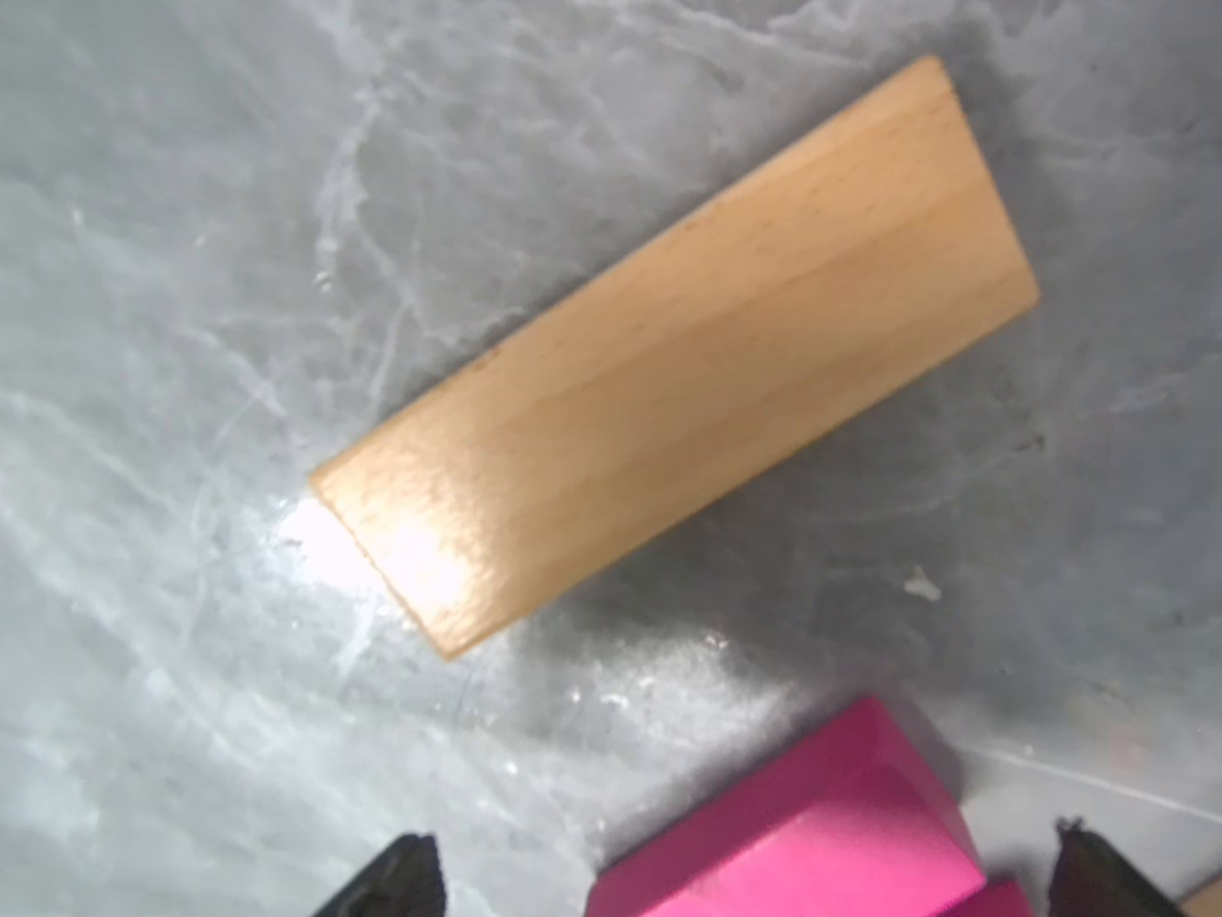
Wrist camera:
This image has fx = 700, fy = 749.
Side to side, the width of the yellow plank @ (851, 265) is about 0.03 meters.
The actual length of the yellow plank @ (851, 265) is close to 0.09 meters.
Measured from the camera, the red block @ (815, 861) is 0.11 meters away.
